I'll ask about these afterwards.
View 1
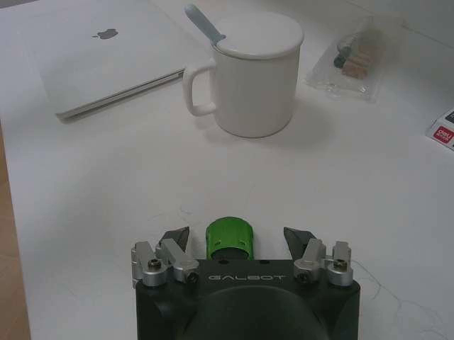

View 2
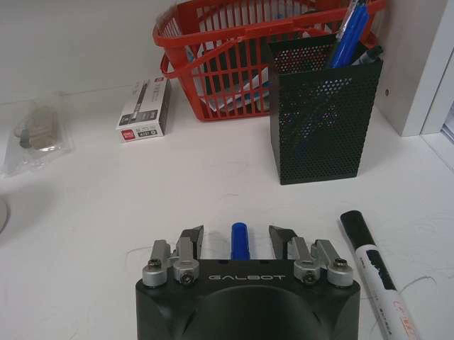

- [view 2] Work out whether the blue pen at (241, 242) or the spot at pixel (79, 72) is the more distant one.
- the spot at pixel (79, 72)
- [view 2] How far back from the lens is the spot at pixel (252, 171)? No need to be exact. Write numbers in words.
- twenty-nine centimetres
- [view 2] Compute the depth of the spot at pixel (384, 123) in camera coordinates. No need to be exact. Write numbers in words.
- thirty-one centimetres
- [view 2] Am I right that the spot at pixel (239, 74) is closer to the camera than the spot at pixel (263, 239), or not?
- nope
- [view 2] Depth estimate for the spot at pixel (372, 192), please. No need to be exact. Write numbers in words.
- twenty-four centimetres
